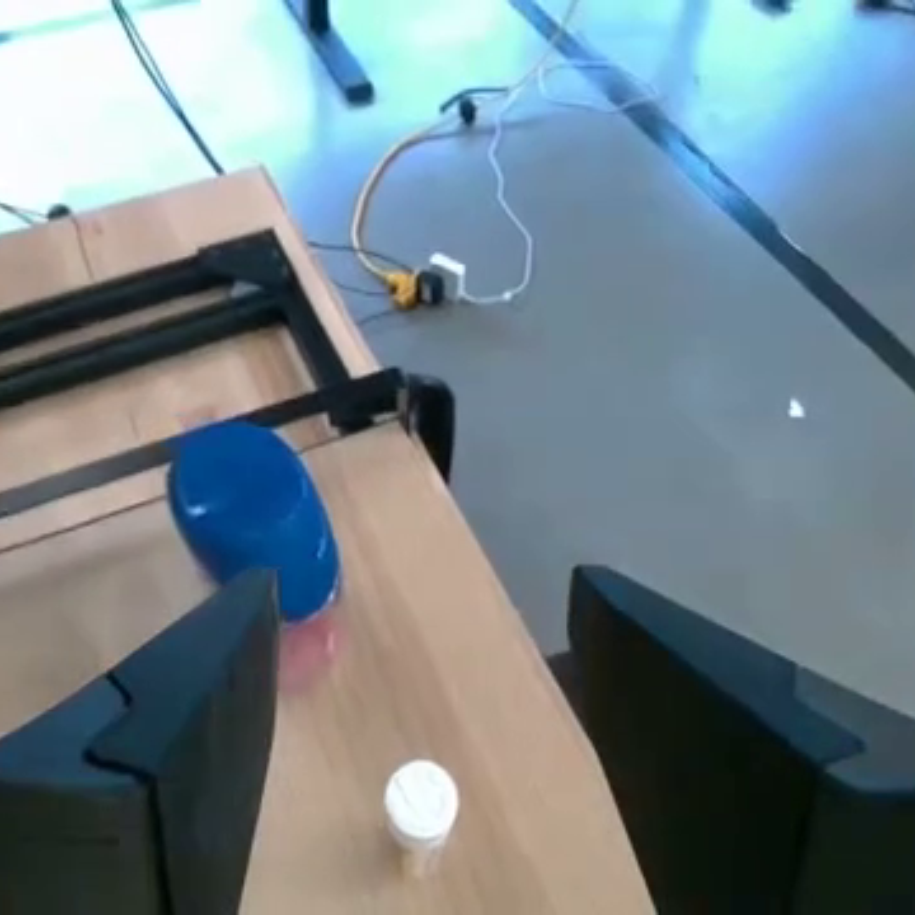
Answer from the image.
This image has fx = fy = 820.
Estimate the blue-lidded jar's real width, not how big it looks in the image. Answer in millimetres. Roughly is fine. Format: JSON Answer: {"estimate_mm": 39}
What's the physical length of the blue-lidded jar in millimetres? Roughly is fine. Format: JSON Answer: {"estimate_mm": 63}
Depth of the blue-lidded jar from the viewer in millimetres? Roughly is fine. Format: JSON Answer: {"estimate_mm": 231}
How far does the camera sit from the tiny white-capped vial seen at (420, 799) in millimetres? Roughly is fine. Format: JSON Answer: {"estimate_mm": 200}
